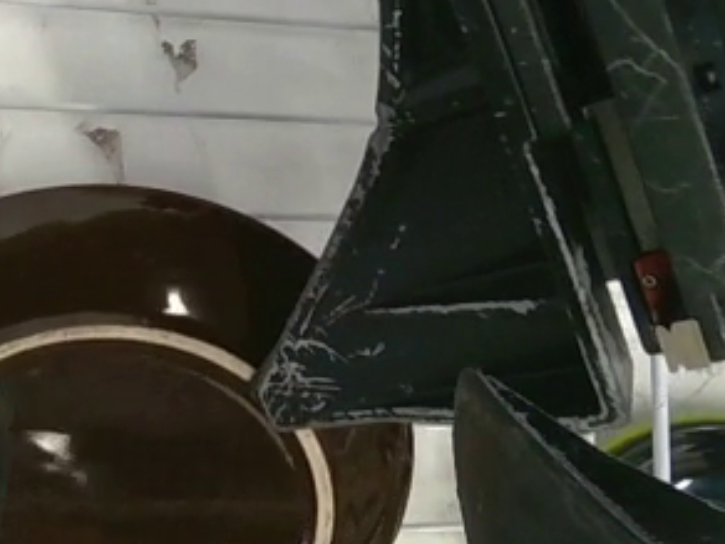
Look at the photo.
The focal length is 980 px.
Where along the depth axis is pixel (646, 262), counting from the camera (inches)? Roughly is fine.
6
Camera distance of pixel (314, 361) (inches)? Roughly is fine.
8
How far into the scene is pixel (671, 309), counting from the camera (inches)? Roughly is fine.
7
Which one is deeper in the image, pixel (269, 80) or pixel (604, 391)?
pixel (269, 80)
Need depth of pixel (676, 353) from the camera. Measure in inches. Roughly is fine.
6
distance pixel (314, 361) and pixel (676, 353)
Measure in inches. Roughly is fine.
3
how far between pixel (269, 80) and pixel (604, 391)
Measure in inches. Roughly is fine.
7
